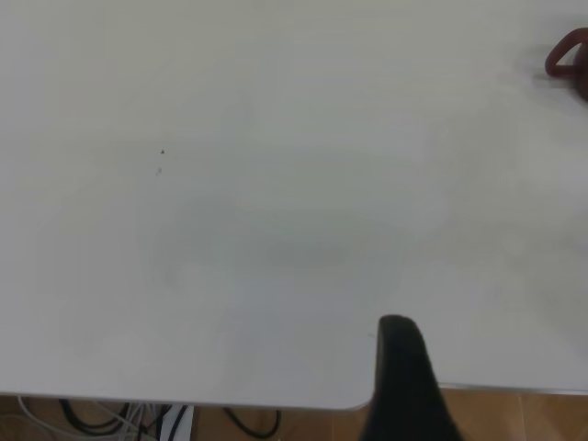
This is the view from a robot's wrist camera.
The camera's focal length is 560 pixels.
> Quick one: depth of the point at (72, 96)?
Depth: 22.3 in.
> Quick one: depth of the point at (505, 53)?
Depth: 23.3 in.
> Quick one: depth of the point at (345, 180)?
Depth: 20.8 in.
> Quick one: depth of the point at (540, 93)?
Depth: 22.5 in.
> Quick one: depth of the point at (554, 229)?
Depth: 20.0 in.
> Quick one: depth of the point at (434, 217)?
Depth: 20.2 in.
